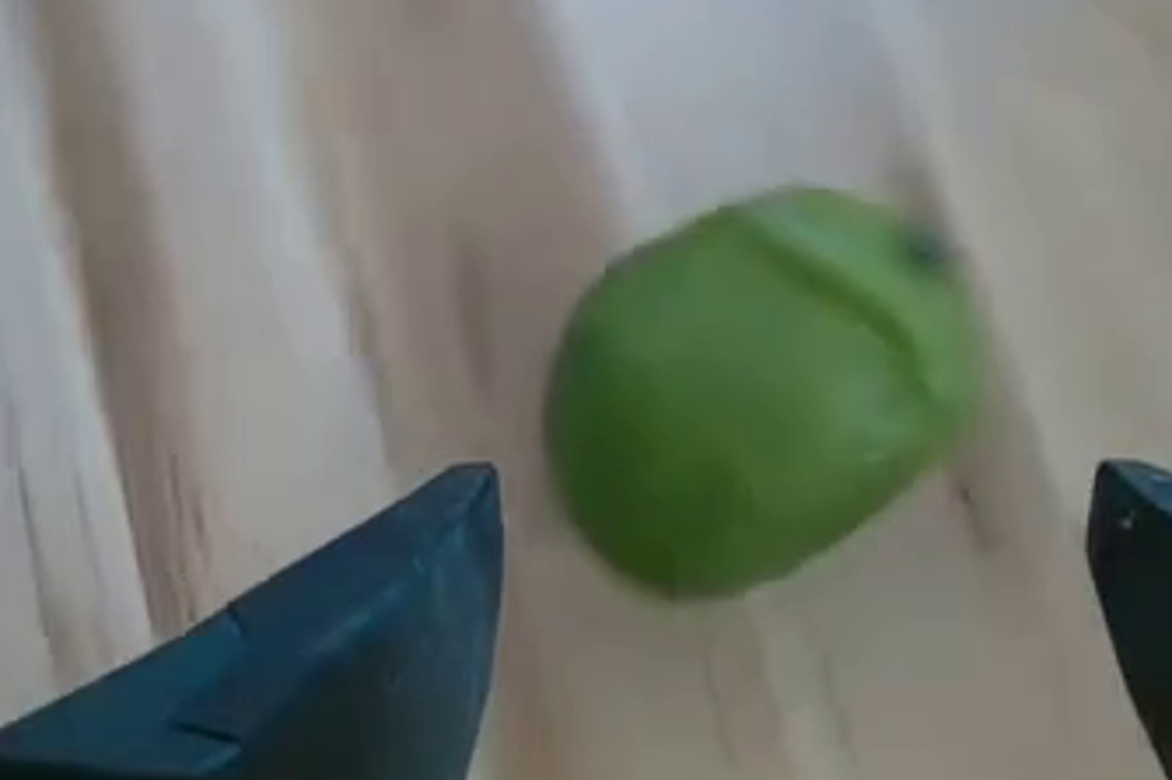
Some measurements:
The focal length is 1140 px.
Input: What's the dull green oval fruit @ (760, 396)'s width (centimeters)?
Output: Probably around 5.3 centimeters.
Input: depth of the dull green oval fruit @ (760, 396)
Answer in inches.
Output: Looks like 4.9 inches.
